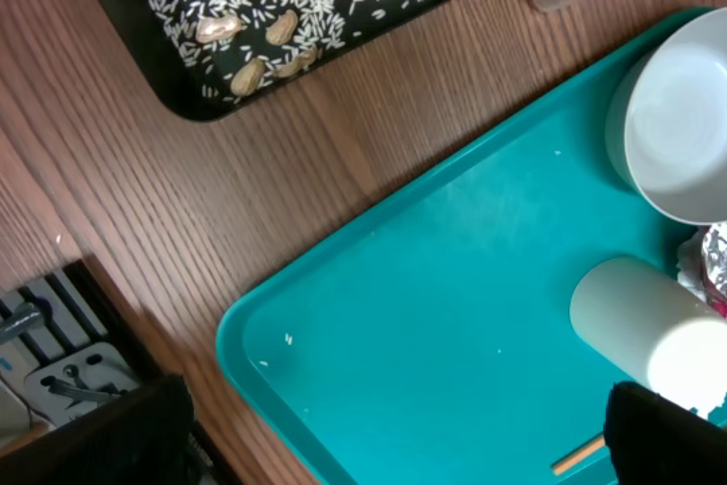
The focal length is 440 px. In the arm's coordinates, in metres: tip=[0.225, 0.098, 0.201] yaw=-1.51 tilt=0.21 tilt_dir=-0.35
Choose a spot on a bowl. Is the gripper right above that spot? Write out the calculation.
Bowl: pixel (722, 109)
Going straight down, the gripper lands at: (374, 213)
Offset right in the picture ≈ 0.230 m
Offset up in the picture ≈ 0.069 m
Picture right, in the arm's axes = (cos(yaw), sin(yaw)) = (cos(-1.51), sin(-1.51)) = (0.061, -0.998)
Picture up, in the arm's axes = (-sin(yaw), cos(yaw)) = (0.998, 0.061)
Move = offset right × picture right + offset up × picture up = 0.230 × (0.061, -0.998) + 0.069 × (0.998, 0.061) = (0.083, -0.225) m
Target = tip + move = (0.225, 0.098) + (0.083, -0.225) = (0.308, -0.127) m
Distance to move = √(0.083² + (-0.225)²) = 0.240 m
Lined up (within 0.02 m)? 0.240 ≥ 0.02, so no
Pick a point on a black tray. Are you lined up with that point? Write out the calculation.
Black tray: pixel (265, 39)
Going straight down, the gripper lands at: (374, 213)
Offset right in the picture ≈ -0.065 m
Offset up in the picture ≈ 0.106 m
Picture right, in the arm's axes = (cos(yaw), sin(yaw)) = (cos(-1.51), sin(-1.51)) = (0.061, -0.998)
Picture up, in the arm's axes = (-sin(yaw), cos(yaw)) = (0.998, 0.061)
Move = offset right × picture right + offset up × picture up = -0.065 × (0.061, -0.998) + 0.106 × (0.998, 0.061) = (0.102, 0.071) m
Target = tip + move = (0.225, 0.098) + (0.102, 0.071) = (0.327, 0.169) m
Distance to move = √(0.102² + 0.071²) = 0.124 m
Lined up (within 0.02 m)? 0.124 ≥ 0.02, so no
